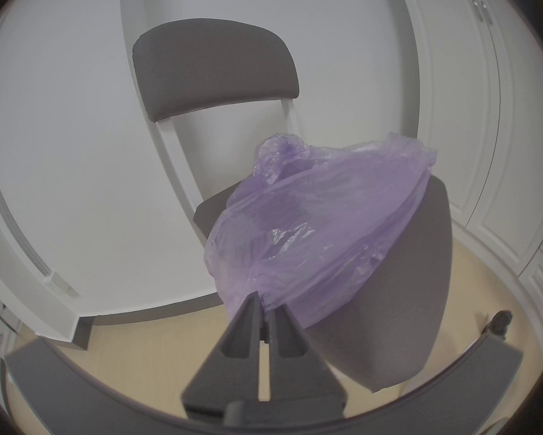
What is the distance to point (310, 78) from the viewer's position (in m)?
0.505

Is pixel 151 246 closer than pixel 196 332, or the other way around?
pixel 151 246

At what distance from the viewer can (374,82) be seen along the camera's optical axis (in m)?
0.587

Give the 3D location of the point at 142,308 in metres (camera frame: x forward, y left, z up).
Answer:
(0.450, 0.476, -0.349)

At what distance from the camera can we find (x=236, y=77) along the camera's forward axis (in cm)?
25.0

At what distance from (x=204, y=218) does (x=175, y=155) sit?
129mm

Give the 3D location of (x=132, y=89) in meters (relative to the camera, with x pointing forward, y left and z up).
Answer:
(0.172, 0.242, 0.225)

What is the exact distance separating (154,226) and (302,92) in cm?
68.3

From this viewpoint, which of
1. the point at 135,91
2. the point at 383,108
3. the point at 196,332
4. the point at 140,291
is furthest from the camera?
the point at 383,108

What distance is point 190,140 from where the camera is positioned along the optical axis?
0.483 m

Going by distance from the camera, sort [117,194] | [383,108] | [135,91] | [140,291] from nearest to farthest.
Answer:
[135,91]
[117,194]
[140,291]
[383,108]

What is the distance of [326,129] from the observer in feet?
2.129

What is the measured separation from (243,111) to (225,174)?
0.806ft

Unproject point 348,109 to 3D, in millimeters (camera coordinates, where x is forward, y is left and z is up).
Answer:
(629, -367, 499)

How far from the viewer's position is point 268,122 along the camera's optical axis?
0.554 m

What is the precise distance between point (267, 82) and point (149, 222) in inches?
16.68

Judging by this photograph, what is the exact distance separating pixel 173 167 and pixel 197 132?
295mm

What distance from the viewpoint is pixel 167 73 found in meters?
0.171

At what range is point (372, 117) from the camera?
2.278 feet

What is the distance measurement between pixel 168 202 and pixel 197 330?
0.477 m

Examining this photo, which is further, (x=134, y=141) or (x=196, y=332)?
(x=196, y=332)

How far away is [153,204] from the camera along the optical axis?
298 mm

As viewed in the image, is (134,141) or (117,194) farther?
(117,194)
